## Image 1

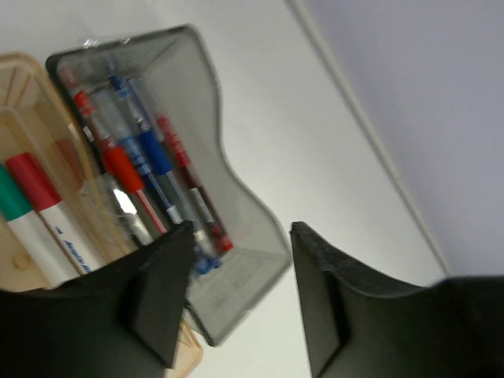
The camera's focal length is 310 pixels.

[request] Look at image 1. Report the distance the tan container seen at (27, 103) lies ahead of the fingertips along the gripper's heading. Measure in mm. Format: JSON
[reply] {"answer_mm": 38}
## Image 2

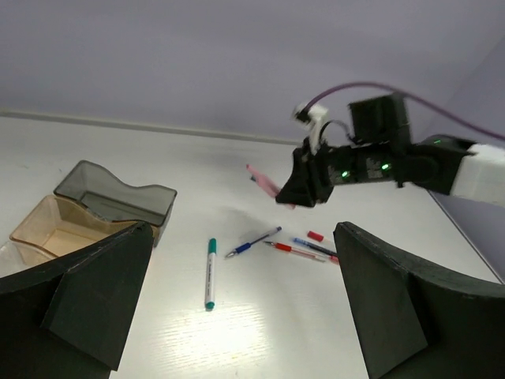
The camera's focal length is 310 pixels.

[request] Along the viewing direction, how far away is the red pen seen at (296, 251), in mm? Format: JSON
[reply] {"answer_mm": 573}
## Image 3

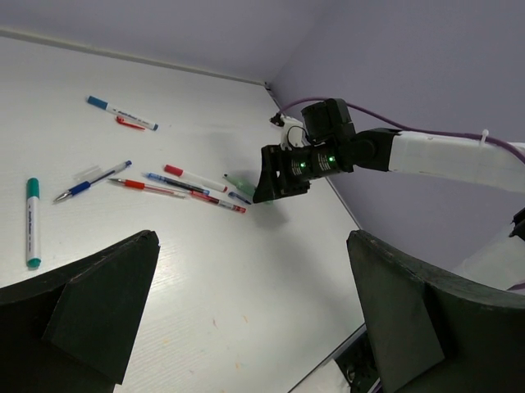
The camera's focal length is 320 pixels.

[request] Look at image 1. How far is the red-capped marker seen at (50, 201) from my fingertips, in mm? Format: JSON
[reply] {"answer_mm": 102}
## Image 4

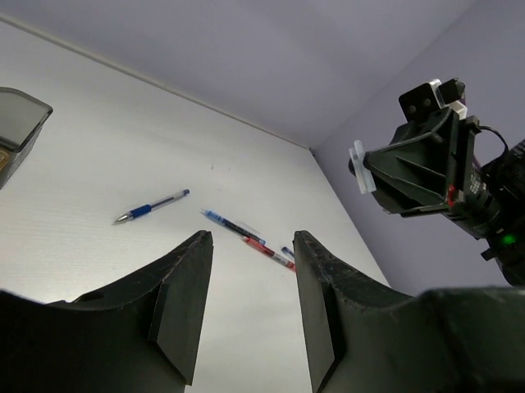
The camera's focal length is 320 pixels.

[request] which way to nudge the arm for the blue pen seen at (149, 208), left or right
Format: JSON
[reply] {"answer": "left"}
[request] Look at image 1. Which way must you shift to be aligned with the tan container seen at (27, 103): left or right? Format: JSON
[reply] {"answer": "left"}
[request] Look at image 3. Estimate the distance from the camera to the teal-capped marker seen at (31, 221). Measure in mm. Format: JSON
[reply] {"answer_mm": 384}
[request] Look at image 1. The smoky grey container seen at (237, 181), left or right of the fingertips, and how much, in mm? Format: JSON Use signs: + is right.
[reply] {"right_mm": -5}
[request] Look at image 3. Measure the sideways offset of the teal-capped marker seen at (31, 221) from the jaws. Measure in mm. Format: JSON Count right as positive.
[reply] {"right_mm": -275}
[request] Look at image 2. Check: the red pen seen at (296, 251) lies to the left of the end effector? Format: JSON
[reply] {"answer": false}
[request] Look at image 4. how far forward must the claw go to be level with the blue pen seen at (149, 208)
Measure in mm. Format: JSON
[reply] {"answer_mm": 171}
